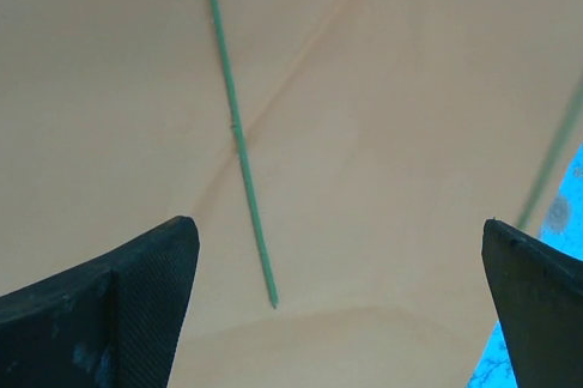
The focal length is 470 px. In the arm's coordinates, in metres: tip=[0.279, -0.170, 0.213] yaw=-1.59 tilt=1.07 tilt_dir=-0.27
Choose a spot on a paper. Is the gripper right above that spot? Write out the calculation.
Paper: at (414, 23)
Spot straight below the gripper: (222, 232)
Gap right in the picture ~ 0.159 m
Gap up in the picture ~ 0.183 m
Picture right, in the arm's axes = (cos(yaw), sin(yaw)) = (cos(-1.59), sin(-1.59)) = (-0.019, -1.000)
Picture up, in the arm's axes = (-sin(yaw), cos(yaw)) = (1.000, -0.019)
Move = gap right * picture right + gap up * picture up = 0.159 * (-0.019, -1.000) + 0.183 * (1.000, -0.019) = (0.180, -0.162) m
Goal = tip + move = (0.279, -0.170) + (0.180, -0.162) = (0.459, -0.332) m
Distance to move = sqrt(0.180**2 + (-0.162)**2) = 0.242 m
Lined up (within 0.02 m)? 0.242 >= 0.02, so no
